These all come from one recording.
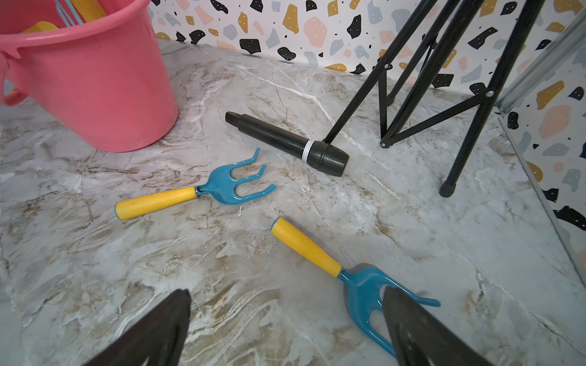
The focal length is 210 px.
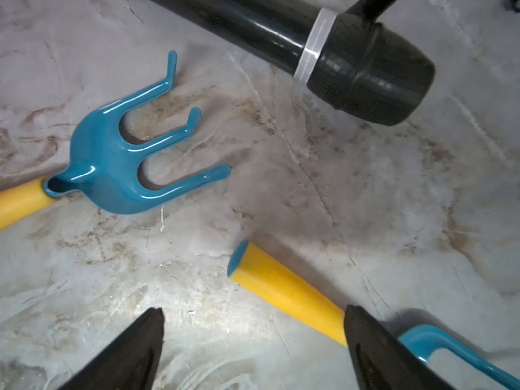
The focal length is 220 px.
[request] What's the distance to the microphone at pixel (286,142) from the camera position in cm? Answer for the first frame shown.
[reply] about 35 cm
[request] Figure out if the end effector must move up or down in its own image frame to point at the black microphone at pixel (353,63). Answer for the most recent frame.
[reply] up
